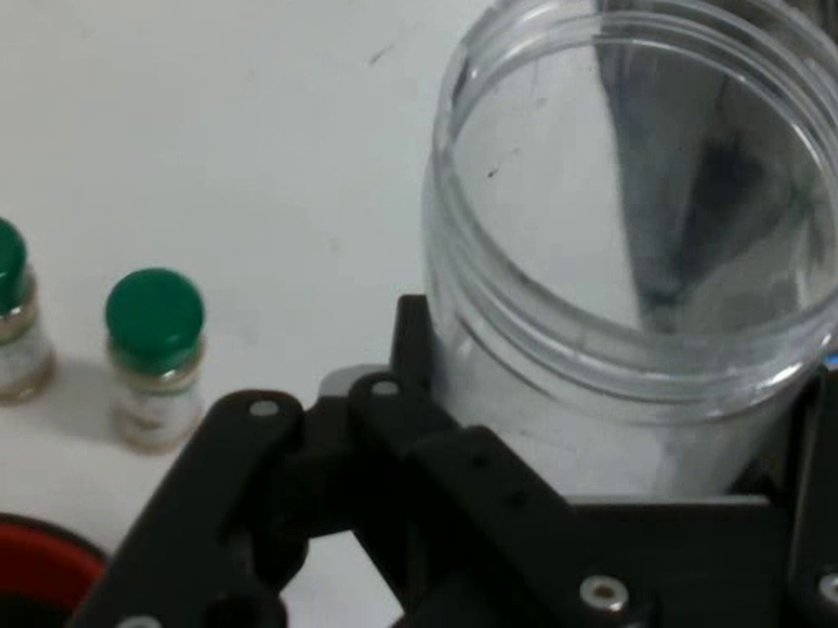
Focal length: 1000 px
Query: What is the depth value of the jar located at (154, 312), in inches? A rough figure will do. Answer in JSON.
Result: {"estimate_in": 15}
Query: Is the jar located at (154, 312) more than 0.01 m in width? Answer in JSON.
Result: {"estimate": true}
